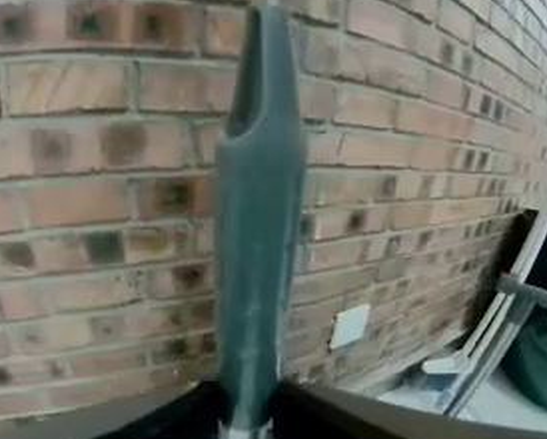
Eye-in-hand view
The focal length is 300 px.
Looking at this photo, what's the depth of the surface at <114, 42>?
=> about 241 mm
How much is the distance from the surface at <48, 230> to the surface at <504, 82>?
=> about 881 mm
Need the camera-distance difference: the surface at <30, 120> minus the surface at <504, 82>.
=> about -350 mm
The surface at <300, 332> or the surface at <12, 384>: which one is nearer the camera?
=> the surface at <12, 384>
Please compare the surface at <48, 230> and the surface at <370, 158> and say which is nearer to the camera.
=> the surface at <48, 230>
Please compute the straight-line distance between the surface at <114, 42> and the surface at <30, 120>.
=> about 109 mm
